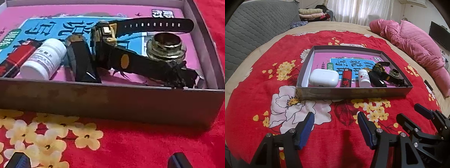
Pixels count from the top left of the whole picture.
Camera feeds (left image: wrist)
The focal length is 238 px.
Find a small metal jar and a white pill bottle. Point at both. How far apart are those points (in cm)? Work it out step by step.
Small metal jar: at (167, 48), depth ≈ 19.1 cm
White pill bottle: at (44, 58), depth ≈ 20.2 cm
Offset in the image plane ≈ 10.5 cm
Depth offset = 20.2 - 19.1 = 1.1 cm
Straight-line distance = √(offset in the image plane² + depth offset²) = √(10.5² + 1.1²) = 10.6 cm
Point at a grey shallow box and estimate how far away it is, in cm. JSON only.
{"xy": [74, 105], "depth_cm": 18.4}
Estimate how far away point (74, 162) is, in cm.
16.3
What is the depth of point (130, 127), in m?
0.182
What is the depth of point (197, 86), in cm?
19.0
